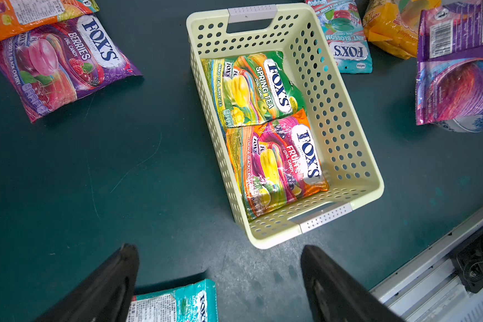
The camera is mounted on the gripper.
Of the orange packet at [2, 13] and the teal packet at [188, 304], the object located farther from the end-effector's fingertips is the orange packet.
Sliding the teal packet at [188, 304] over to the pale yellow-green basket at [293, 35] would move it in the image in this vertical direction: up.
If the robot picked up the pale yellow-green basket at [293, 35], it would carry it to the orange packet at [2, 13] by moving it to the left in the frame.
